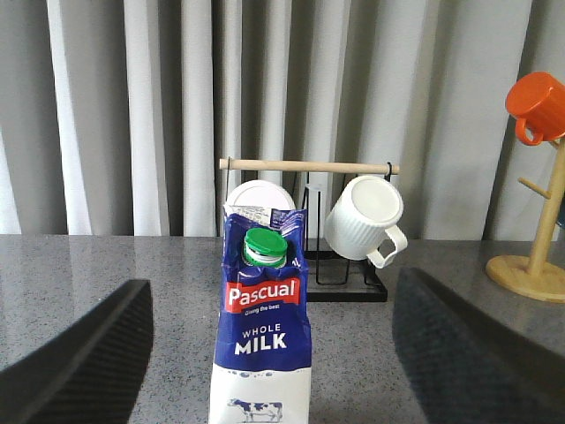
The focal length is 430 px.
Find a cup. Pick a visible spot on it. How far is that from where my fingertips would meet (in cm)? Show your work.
Where the fingertips would meet: at (280, 318), depth ≈ 11.6 cm
Cup: at (365, 214), depth ≈ 52.9 cm
Forward = object depth - fingertip depth = 52.9 - 11.6 = 41.3 cm
Right of the fingertips ≈ 10.2 cm
Down from the fingertips ≈ -0.9 cm
Straight-line distance = sqrt(forward^2 + right^2 + down^2) = sqrt(41.3^2 + 10.2^2 + (-0.9)^2) = 42.6 cm
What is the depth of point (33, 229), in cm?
74.2
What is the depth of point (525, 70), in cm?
74.3
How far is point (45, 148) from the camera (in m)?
0.724
